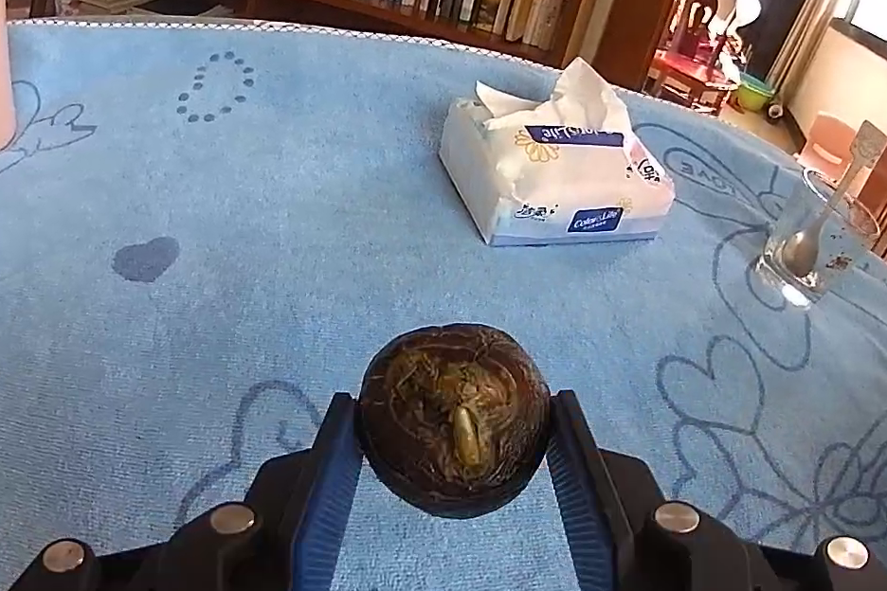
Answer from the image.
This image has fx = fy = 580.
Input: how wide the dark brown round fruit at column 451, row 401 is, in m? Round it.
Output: About 0.04 m across.
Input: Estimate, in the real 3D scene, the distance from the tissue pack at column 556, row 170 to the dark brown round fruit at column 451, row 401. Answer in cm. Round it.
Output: Approximately 23 cm.
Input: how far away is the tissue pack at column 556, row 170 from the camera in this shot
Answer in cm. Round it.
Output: Looks like 31 cm.
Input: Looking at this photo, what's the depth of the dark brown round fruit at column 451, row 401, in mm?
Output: Depth: 105 mm.
